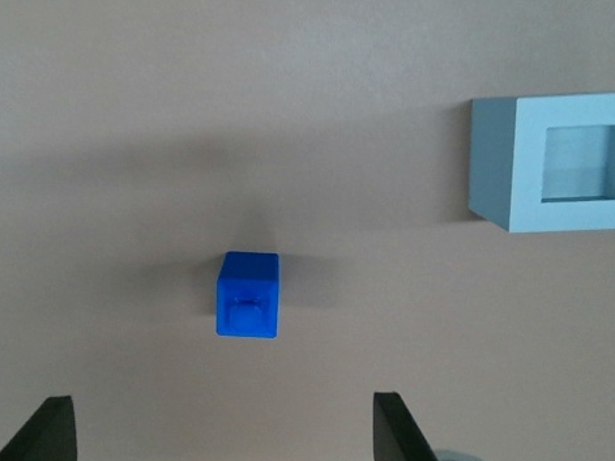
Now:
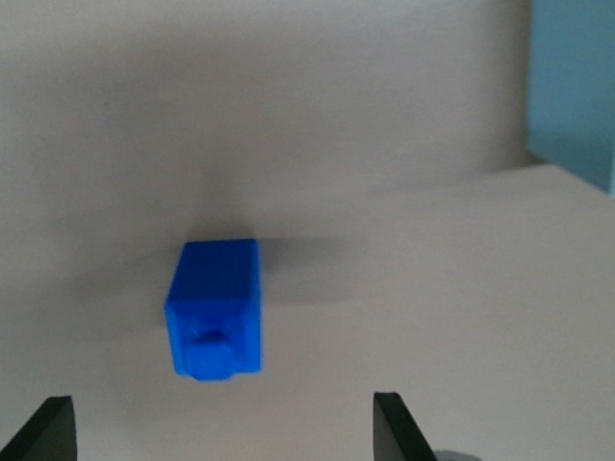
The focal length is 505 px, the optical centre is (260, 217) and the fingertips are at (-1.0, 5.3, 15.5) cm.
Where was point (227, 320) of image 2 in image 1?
[259, 294]
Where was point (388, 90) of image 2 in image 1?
[377, 160]
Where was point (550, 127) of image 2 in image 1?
[481, 191]
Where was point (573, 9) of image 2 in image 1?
[491, 120]
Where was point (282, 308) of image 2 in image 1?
[293, 309]
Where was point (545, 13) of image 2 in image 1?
[478, 121]
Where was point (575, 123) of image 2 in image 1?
[492, 188]
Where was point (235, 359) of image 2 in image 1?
[262, 322]
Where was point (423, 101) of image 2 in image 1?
[401, 169]
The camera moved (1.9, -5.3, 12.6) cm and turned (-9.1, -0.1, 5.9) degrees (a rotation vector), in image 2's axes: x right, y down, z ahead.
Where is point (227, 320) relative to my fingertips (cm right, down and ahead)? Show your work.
In image 1: (259, 294)
Lens distortion: small
With the camera's turn undone = (259, 294) rotated by (9.1, 0.1, -5.9) degrees = (264, 213)
Disparity in y = 213 − 320 = -107 px
Pixels from centre = 213 − 217 = -4 px
Depth = (focal length × move down − pixels from centre × move ahead) ÷ disparity = (505 × (-5.3) − (-4) × 12.6) ÷ (-107) = (-2676.5 − (-50.4)) ÷ (-107) = -2626.1 ÷ (-107) = 24.5 cm
Right of the camera = (x − centre x) × depth ÷ focal length = (227 − 260) × 24.5 ÷ 505 = -1.6 cm
Down from the camera = (y − centre y) × depth ÷ focal length = (320 − 217) × 24.5 ÷ 505 = 5.0 cm
Offset = (right, down, depth) − fingertips = (-1.6, 5.0, 24.5) − (-1.0, 5.3, 15.5) = (-0.6, -0.3, 9.0) cm
Would the fingertips close on that exact spot? no
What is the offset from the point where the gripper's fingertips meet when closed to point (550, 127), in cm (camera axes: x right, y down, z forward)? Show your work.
In image 1: (481, 191)
Lens distortion: small
With the camera's turn undone = (481, 191) rotated by (9.1, 0.1, -5.9) degrees = (479, 86)
Disparity in x = 479 − 550 = -71 px
Pixels from centre = 479 − 260 = 219 px
Depth = (focal length × move right − pixels from centre × move ahead) ÷ disparity = (505 × 1.9 − 219 × 12.6) ÷ (-71) = (959.5 − 2759.4) ÷ (-71) = -1799.9 ÷ (-71) = 25.4 cm
Right of the camera = (x − centre x) × depth ÷ focal length = (550 − 260) × 25.4 ÷ 505 = 14.6 cm
Down from the camera = (y − centre y) × depth ÷ focal length = (127 − 217) × 25.4 ÷ 505 = -4.5 cm
Offset = (right, down, depth) − fingertips = (14.6, -4.5, 25.4) − (-1.0, 5.3, 15.5) = (15.6, -9.8, 9.9) cm
Would the fingertips close on that exact spot? no
